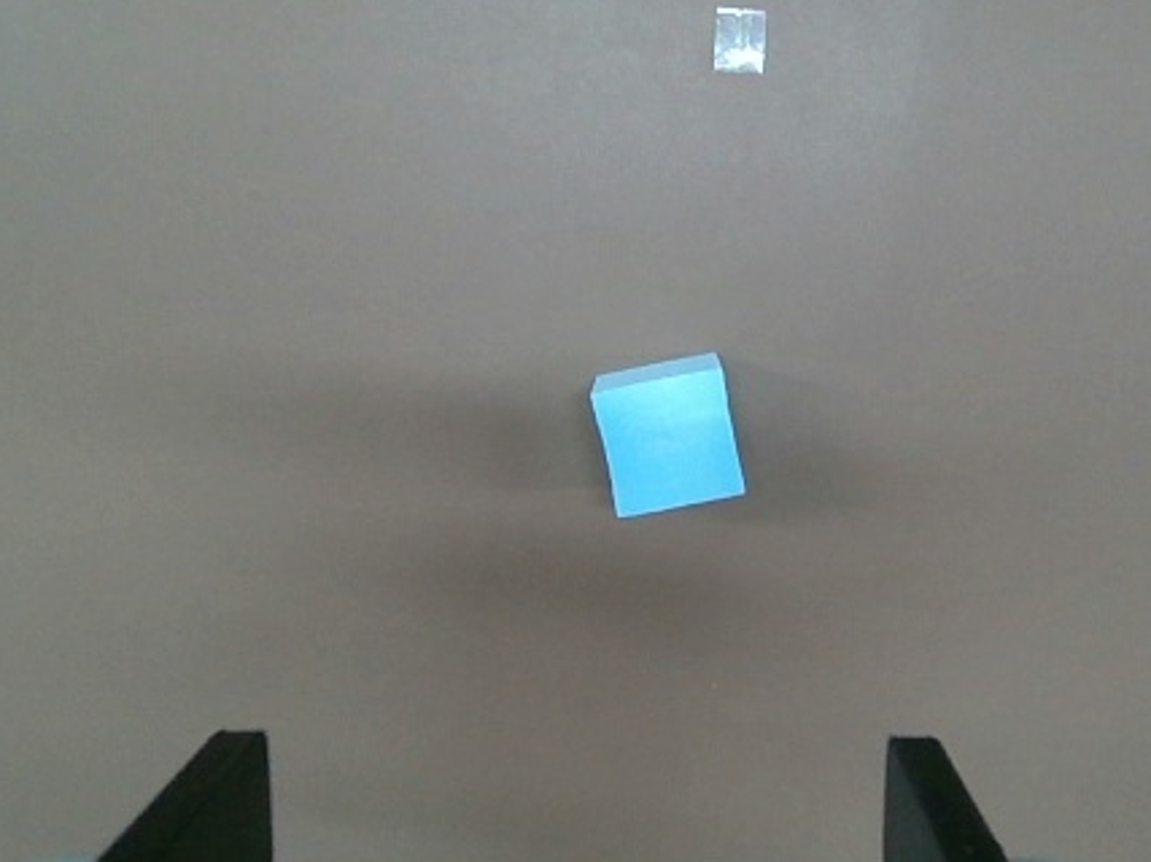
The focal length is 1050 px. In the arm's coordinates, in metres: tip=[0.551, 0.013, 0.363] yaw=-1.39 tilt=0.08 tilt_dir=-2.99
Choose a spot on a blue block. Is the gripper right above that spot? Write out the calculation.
Blue block: at (667, 424)
Where the gripper would land: (628, 360)
Error right in the picture ≈ 0.018 m
Error up in the picture ≈ -0.022 m
Picture right, in the arm's axes = (cos(yaw), sin(yaw)) = (cos(-1.39), sin(-1.39)) = (0.180, -0.984)
Picture up, in the arm's axes = (-sin(yaw), cos(yaw)) = (0.984, 0.180)
Move = error right × picture right + error up × picture up = 0.018 × (0.180, -0.984) + (-0.022) × (0.984, 0.180) = (-0.018, -0.022) m
Target = tip + move = (0.551, 0.013) + (-0.018, -0.022) = (0.533, -0.009) m
Distance to move = √((-0.018)² + (-0.022)²) = 0.028 m
Lined up (within 0.02 m)? 0.028 ≥ 0.02, so no
